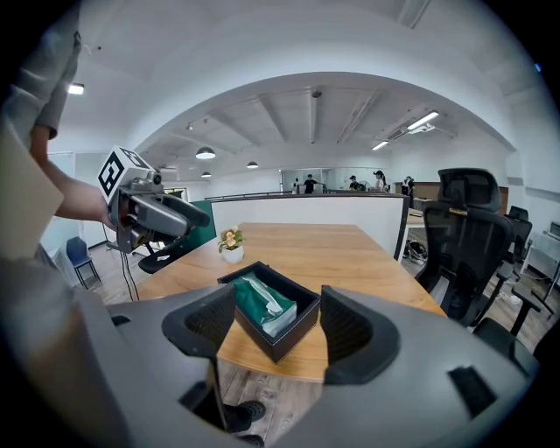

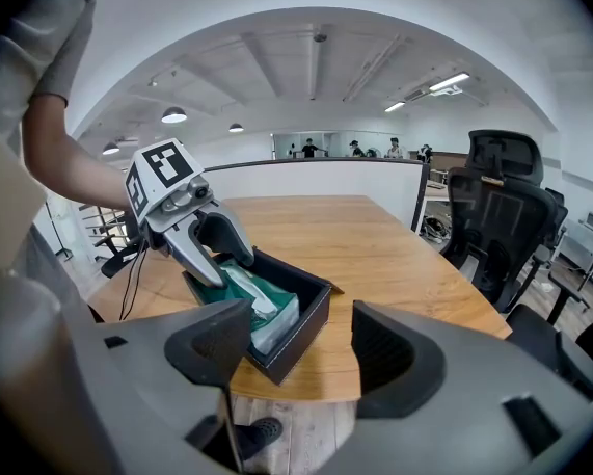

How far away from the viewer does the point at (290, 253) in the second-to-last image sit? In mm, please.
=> 623 mm
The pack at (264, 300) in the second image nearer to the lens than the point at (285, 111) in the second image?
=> yes
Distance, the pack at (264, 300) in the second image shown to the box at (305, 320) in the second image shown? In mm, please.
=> 56 mm
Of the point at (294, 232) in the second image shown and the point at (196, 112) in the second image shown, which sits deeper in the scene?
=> the point at (196, 112) in the second image shown
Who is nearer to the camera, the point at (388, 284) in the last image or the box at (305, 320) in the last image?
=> the box at (305, 320) in the last image
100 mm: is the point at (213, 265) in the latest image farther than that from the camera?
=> yes
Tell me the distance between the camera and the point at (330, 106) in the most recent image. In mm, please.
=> 4449 mm
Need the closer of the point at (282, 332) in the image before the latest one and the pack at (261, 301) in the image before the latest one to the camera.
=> the point at (282, 332) in the image before the latest one
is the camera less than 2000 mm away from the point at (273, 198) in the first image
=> yes
